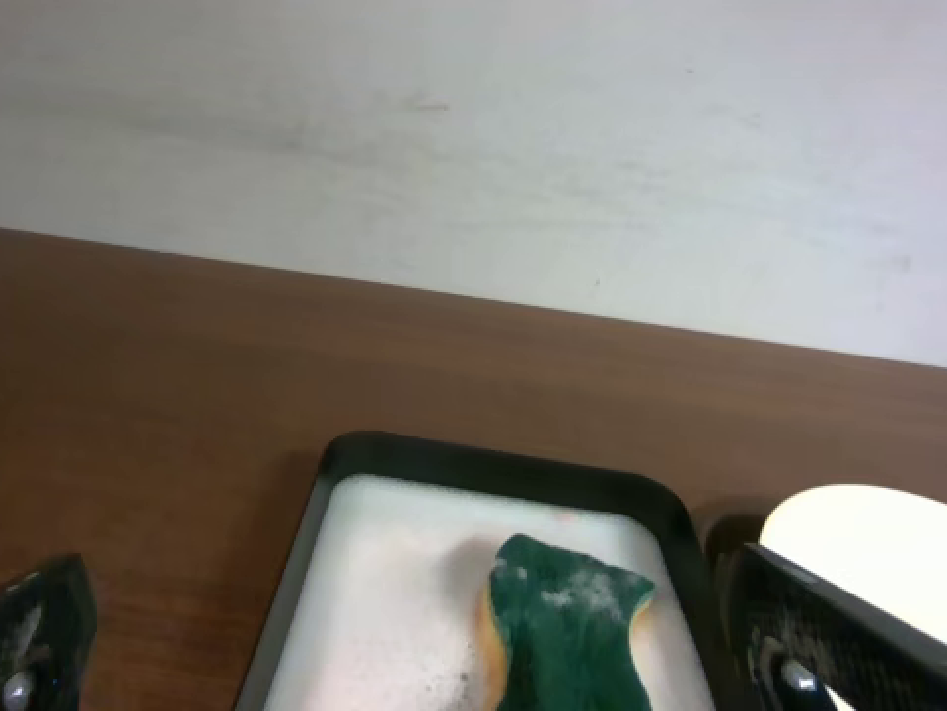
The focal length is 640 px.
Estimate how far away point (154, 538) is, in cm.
30.9
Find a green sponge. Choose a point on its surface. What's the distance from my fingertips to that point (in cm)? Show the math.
Where the fingertips would meet: pixel (409, 584), depth: about 9.5 cm
Green sponge: pixel (563, 601), depth: about 26.5 cm
Ahead = object depth - fingertip depth = 26.5 - 9.5 = 17.0 cm
Right of the fingertips: about 6.2 cm
Down from the fingertips: about 6.8 cm
Distance = sqrt(ahead^2 + right^2 + down^2) = sqrt(17.0^2 + 6.2^2 + 6.8^2) = 19.3 cm
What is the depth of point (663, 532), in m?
0.329
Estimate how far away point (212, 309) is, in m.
0.518
